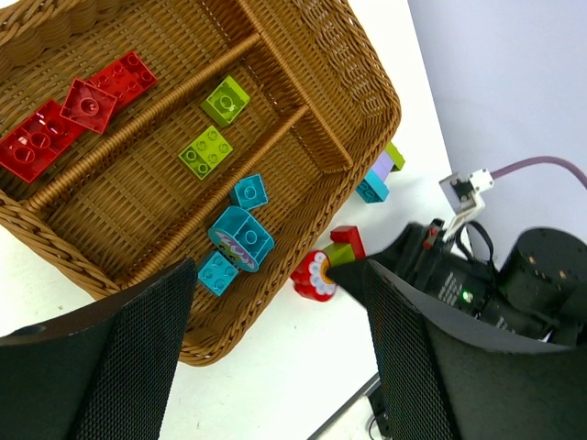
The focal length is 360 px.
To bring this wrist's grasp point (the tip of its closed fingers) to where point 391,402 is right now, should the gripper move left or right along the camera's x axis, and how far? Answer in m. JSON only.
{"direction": "right", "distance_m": 0.036}

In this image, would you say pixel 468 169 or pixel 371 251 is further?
pixel 468 169

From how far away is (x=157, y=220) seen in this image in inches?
13.23

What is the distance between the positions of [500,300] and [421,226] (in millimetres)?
90

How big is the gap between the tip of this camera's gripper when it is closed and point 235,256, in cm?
21.1

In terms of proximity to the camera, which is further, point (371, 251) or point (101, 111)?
point (371, 251)

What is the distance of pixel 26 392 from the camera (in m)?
0.058

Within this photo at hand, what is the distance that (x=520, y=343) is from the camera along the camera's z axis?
0.220 ft

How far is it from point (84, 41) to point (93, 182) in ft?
0.397

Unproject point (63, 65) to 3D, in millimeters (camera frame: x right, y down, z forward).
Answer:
(-190, -130, 294)

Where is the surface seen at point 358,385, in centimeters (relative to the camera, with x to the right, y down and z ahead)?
(9.1, 22.5, 49.3)

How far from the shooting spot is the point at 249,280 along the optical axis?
36.4cm

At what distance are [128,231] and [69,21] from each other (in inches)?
6.78

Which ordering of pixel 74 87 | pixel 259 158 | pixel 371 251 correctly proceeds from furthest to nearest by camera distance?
1. pixel 371 251
2. pixel 259 158
3. pixel 74 87

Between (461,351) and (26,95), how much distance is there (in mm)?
344

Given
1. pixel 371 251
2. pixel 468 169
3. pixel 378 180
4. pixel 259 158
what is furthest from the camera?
pixel 468 169

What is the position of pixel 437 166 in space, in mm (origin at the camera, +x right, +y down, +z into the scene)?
(248, -95, 609)

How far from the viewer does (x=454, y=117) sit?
631 millimetres

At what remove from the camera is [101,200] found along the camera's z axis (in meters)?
0.310

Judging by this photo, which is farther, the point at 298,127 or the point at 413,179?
the point at 413,179

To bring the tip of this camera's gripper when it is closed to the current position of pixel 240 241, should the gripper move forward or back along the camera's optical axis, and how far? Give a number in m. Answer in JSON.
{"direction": "forward", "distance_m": 0.195}

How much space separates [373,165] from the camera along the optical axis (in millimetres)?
473

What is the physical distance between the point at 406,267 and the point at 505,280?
8.1 cm

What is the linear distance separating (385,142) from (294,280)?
0.200 metres

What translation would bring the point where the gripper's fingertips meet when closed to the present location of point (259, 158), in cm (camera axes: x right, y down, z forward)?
(-2.6, -7.9, 19.2)

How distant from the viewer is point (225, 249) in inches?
13.92

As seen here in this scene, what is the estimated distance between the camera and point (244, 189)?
14.35 inches
